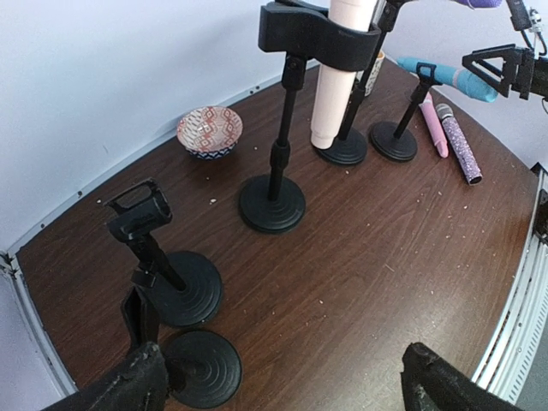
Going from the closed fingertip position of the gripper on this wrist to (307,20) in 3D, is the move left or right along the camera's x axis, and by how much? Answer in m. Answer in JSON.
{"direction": "right", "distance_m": 0.019}

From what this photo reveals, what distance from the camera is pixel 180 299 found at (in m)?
0.367

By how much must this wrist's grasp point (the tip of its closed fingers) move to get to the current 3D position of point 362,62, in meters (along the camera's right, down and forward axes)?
(0.066, -0.179, 0.117)

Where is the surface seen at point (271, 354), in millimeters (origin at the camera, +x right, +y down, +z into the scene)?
(-14, 191, 360)

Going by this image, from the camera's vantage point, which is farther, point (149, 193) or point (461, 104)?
point (461, 104)

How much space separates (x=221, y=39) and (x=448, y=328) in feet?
2.185

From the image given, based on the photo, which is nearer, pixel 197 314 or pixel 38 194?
pixel 197 314

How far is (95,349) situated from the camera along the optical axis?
1.072ft

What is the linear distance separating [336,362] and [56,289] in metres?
0.448

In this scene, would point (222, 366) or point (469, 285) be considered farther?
point (469, 285)

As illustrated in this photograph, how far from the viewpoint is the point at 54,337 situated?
32.1cm

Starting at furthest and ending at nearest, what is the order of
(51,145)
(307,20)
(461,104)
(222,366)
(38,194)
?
(461,104) > (38,194) > (51,145) > (222,366) > (307,20)

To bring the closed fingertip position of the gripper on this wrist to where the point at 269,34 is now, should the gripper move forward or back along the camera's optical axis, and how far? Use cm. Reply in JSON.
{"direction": "forward", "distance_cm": 11.0}

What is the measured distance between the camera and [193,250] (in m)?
0.424

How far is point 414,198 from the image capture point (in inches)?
20.51

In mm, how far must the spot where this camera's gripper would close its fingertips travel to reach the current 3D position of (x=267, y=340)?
303

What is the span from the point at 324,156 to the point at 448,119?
369mm

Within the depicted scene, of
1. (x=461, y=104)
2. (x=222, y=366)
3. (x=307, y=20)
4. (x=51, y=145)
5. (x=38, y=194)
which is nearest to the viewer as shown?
(x=307, y=20)

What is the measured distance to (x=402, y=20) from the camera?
730 millimetres

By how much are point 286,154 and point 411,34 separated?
756 mm

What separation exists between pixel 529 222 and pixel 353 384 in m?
0.590

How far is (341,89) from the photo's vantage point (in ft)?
0.796

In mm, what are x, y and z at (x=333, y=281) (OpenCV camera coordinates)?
(78, 101, 422)

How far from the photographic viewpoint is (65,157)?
39.9 cm

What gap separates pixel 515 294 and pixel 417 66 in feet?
1.579

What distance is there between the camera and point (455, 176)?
22.27 inches

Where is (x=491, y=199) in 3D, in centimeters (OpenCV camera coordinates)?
(48.9, -3.3, 55.0)
